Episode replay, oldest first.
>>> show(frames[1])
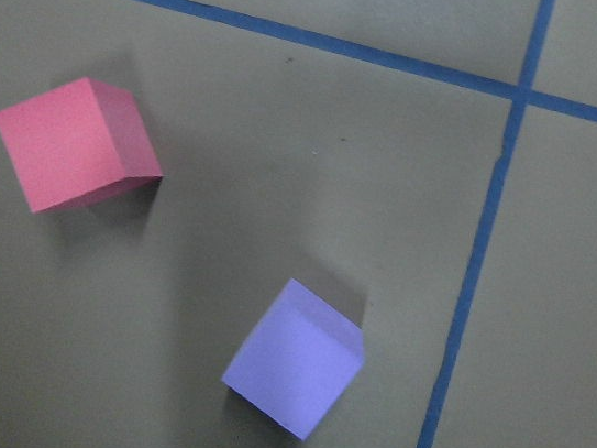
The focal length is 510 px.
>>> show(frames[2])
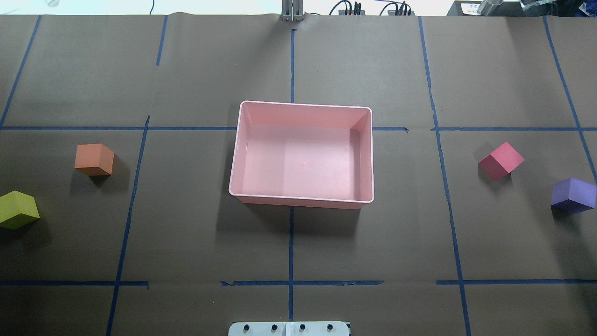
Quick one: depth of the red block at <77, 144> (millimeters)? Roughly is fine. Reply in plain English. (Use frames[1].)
Roughly 292 millimeters from the viewpoint.
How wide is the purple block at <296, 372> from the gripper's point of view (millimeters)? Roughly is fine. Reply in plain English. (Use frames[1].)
Roughly 62 millimeters.
